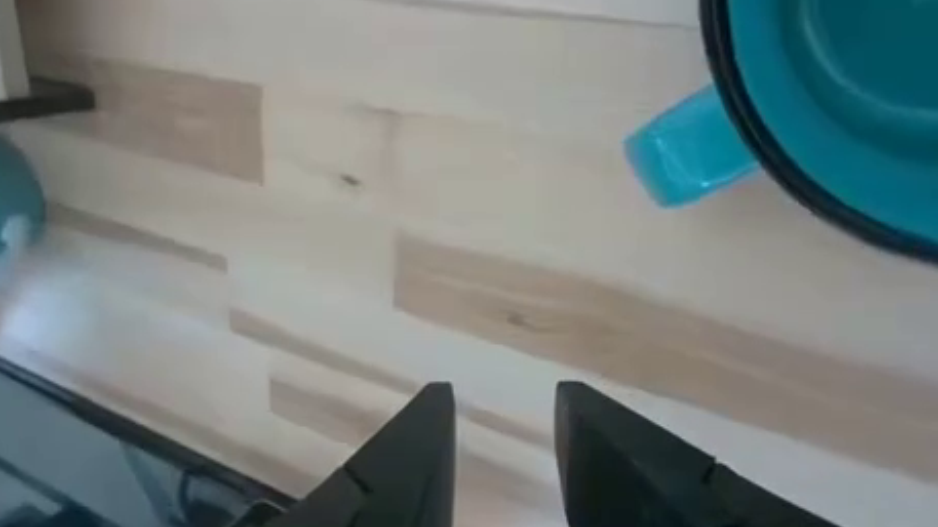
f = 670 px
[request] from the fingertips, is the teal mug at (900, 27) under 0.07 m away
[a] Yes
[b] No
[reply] b
